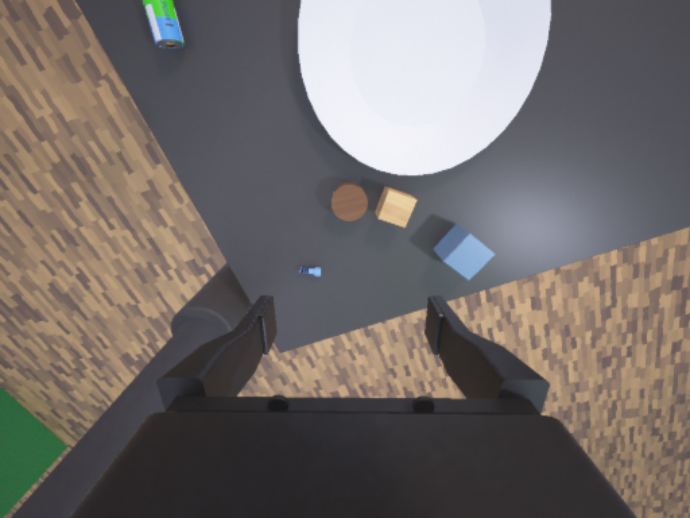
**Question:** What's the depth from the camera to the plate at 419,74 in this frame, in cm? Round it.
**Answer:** 30 centimeters or so.

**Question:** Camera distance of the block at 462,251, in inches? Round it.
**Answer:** The depth is 13 inches.

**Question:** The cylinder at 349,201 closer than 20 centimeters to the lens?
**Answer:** nope

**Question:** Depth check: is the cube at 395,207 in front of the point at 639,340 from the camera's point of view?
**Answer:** yep

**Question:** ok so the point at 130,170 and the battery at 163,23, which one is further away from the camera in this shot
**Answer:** Farther: the point at 130,170

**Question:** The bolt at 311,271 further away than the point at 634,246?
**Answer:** nope

